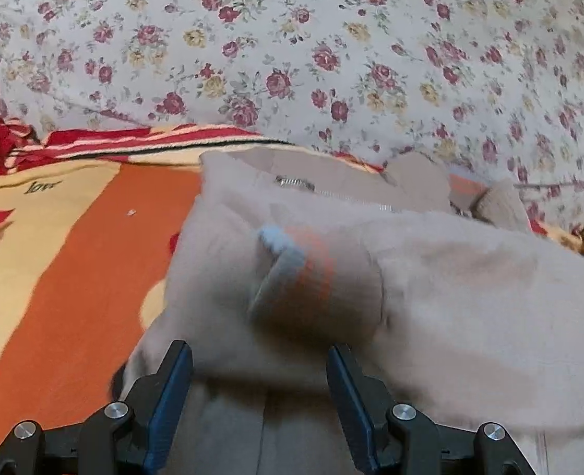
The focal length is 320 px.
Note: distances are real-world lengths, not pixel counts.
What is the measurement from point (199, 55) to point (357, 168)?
20.6 centimetres

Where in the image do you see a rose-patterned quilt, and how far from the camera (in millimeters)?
[288,37], 299 millimeters

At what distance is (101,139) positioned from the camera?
288 mm

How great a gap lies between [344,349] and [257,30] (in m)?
0.327

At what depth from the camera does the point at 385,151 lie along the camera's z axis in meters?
0.337

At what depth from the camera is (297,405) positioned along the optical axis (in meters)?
0.123

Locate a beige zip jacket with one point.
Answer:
(419, 309)

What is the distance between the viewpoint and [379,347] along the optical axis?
0.128 metres

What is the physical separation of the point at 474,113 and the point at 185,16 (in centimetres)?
34.8

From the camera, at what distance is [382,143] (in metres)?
0.334

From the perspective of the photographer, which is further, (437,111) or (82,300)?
(437,111)

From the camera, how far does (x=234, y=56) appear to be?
298 millimetres

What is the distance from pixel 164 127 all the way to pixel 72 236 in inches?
6.60

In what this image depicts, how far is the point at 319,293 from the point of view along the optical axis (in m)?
0.127

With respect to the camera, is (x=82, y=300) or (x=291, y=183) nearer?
(x=82, y=300)

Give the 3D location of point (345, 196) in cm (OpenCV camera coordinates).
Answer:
(4.3, -3.3, 25.7)

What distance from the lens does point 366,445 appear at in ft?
0.219

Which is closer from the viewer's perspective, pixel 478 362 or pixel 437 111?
pixel 478 362

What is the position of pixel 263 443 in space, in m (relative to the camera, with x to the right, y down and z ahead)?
(-0.009, 0.081, 0.108)
